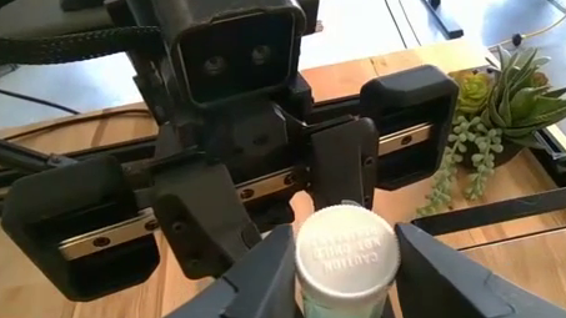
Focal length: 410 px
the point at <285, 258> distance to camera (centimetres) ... 8.4
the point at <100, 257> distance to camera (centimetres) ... 17.5
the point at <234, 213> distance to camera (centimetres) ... 14.5
